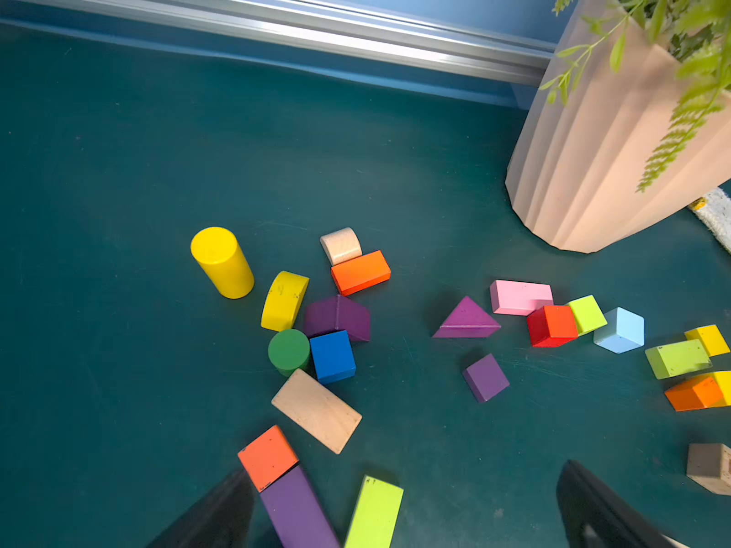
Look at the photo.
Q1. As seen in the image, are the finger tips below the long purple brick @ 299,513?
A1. no

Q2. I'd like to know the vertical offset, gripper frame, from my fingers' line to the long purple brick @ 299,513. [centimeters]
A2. 12.4 down

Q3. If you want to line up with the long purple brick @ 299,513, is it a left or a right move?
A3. left

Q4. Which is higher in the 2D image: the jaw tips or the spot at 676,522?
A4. the jaw tips

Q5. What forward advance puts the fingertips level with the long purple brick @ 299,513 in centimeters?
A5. 6.0

